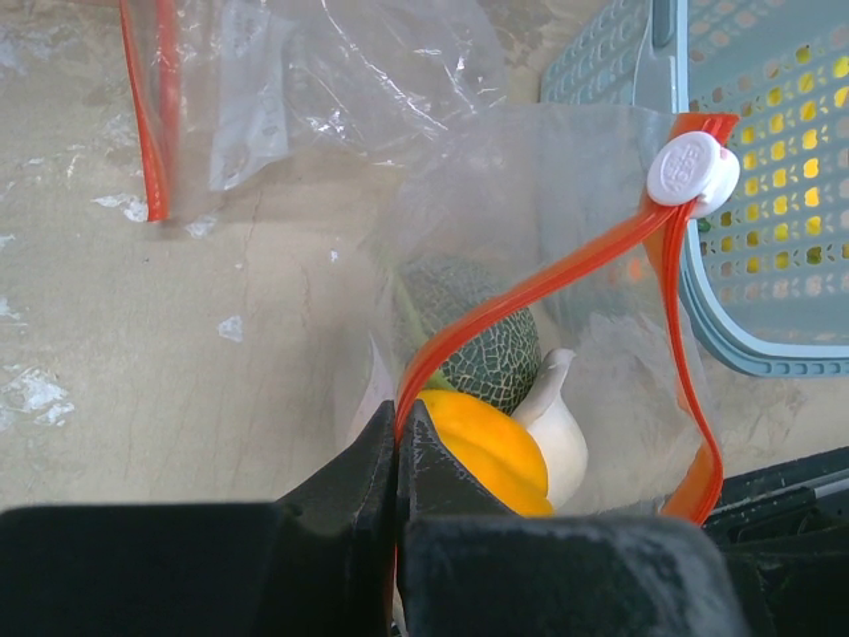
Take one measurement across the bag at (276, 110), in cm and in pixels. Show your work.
Physical size ≈ 24.6 cm
Edges: (135, 110), (480, 110)
Apparent size = 480 − 135 = 345 px
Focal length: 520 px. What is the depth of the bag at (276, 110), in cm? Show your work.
Distance from the camera = focal length × physical size / apparent size = 520 × 24.6 / 345 = 37.1 cm
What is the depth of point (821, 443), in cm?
54.9
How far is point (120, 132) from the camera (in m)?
0.319
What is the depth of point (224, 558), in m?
0.031
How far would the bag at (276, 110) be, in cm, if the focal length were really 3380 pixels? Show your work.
Distance from the camera = focal length × physical size / apparent size = 3380 × 24.6 / 345 = 241.0 cm
